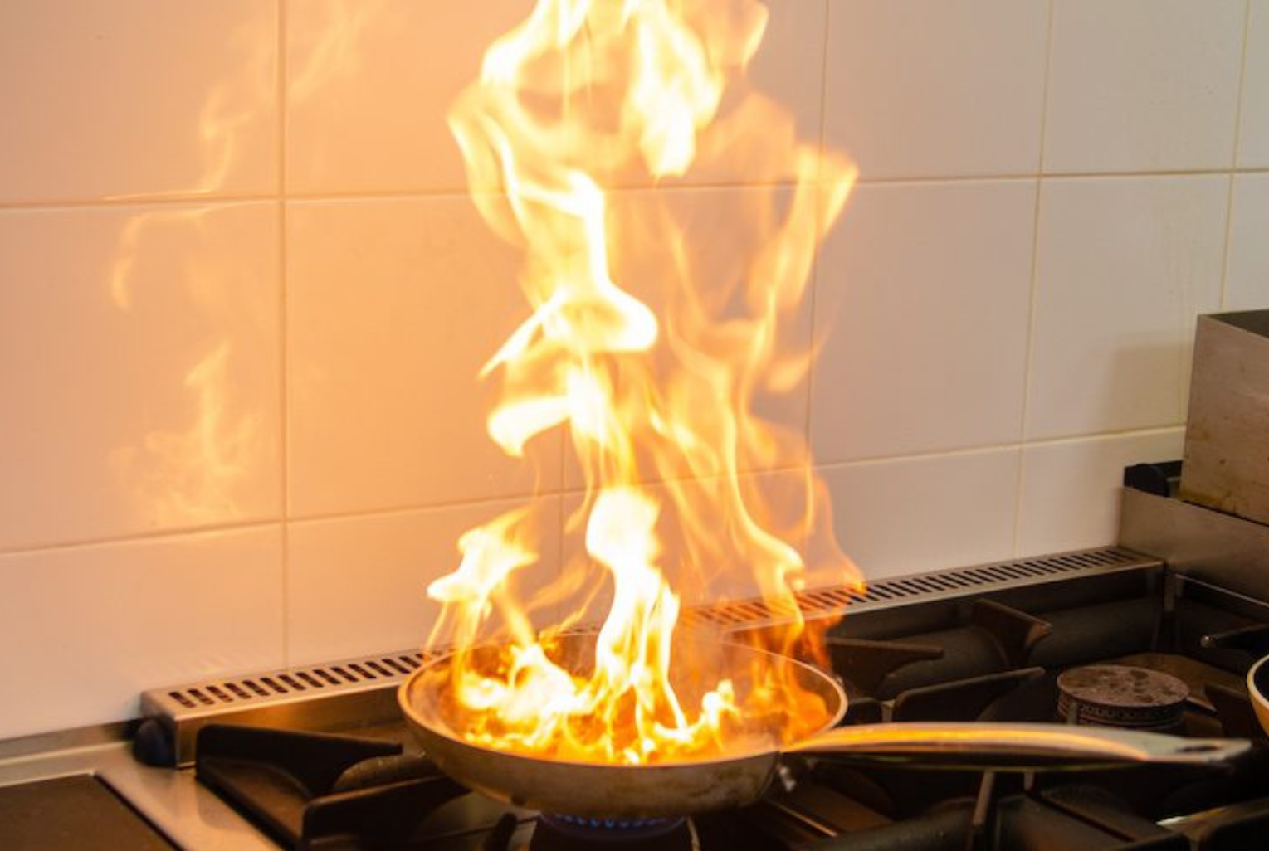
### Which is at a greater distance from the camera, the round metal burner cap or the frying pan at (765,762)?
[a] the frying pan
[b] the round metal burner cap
b

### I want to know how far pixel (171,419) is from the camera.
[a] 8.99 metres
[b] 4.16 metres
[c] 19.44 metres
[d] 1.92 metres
d

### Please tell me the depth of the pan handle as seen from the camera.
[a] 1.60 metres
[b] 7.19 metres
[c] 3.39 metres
a

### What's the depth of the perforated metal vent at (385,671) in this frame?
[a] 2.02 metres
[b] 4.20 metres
a

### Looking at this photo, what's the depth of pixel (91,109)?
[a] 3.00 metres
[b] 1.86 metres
b

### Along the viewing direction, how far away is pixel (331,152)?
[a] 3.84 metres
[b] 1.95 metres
b

